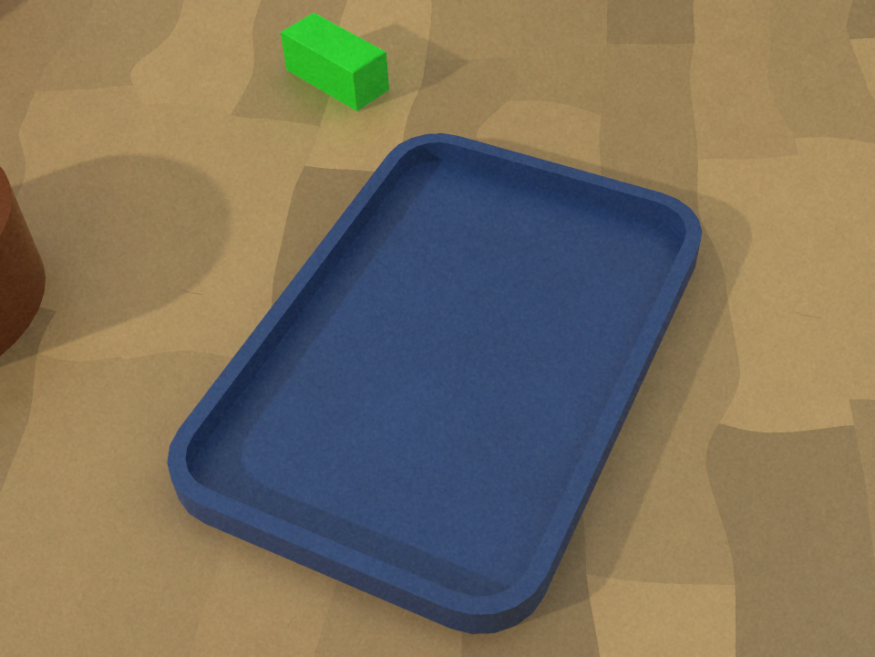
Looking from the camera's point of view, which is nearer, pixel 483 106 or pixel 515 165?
pixel 515 165

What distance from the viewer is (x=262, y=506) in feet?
1.397

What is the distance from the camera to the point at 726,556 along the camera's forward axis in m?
0.409

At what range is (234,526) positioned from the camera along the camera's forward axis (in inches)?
16.32

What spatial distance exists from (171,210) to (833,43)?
1.163ft

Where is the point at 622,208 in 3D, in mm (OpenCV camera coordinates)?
(85, -55, 522)

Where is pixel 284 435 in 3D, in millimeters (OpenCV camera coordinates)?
(-60, 42, 447)

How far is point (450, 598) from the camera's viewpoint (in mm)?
386

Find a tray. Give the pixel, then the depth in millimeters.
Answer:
(443, 380), 462 millimeters

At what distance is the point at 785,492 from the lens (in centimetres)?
42.6

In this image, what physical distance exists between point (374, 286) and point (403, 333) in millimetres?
31

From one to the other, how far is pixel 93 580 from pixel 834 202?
359 mm

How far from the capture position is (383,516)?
421 millimetres

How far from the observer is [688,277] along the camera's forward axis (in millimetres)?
493

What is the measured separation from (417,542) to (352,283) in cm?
13.3

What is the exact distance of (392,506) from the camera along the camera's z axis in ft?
1.390

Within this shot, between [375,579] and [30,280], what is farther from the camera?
[30,280]

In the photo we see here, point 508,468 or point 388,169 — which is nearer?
point 508,468
